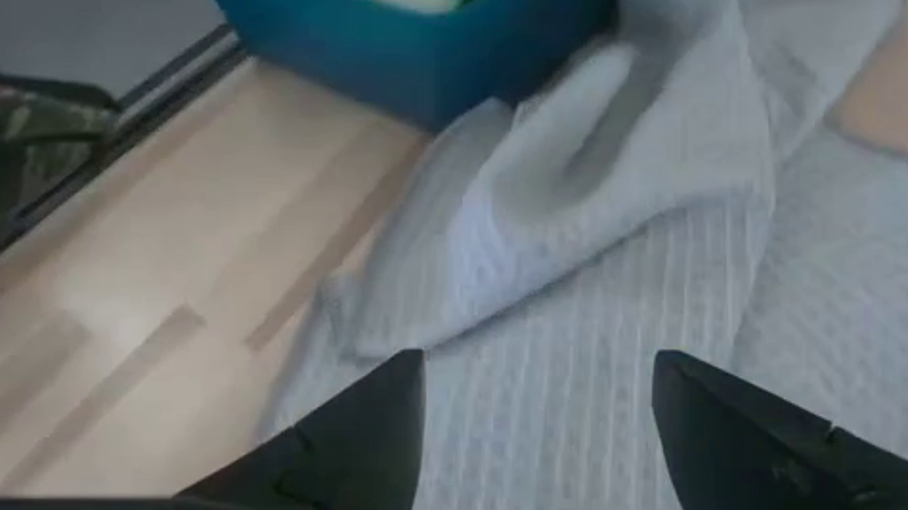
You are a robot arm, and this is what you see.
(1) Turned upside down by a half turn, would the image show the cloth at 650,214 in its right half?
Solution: no
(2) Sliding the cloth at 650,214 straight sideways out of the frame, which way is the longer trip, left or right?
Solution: left
